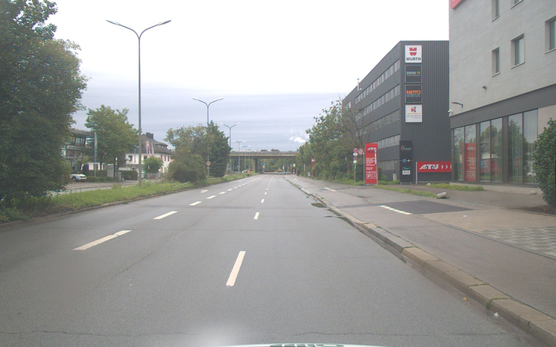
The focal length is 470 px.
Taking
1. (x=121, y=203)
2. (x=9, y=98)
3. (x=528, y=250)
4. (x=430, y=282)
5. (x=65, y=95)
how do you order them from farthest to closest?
1. (x=121, y=203)
2. (x=65, y=95)
3. (x=9, y=98)
4. (x=528, y=250)
5. (x=430, y=282)

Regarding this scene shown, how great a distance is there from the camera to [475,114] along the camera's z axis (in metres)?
30.0

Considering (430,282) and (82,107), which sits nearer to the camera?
(430,282)

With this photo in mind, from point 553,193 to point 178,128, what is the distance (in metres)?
40.5

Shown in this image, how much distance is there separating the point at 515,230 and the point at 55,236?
10.5m

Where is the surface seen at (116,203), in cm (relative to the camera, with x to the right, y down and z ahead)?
(-732, 138, 2065)

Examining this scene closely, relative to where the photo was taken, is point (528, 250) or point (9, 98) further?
point (9, 98)

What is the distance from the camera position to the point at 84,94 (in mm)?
15976

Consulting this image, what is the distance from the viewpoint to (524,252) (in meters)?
8.01

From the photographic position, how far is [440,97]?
4204 cm

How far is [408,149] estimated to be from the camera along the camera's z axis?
41690 mm

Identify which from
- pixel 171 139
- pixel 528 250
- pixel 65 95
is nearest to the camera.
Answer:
pixel 528 250

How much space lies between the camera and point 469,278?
251 inches

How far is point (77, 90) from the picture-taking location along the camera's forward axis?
1551cm

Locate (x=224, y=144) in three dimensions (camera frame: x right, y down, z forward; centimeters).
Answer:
(-822, -350, 6620)

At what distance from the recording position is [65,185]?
51.3ft

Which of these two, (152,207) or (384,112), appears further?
(384,112)

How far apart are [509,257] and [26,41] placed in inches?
502

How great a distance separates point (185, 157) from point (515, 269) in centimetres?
3811

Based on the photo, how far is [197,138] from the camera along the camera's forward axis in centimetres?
4744

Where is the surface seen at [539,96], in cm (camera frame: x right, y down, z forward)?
(1261, -347, 2292)

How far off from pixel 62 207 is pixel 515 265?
14270 mm

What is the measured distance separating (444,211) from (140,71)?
2159cm
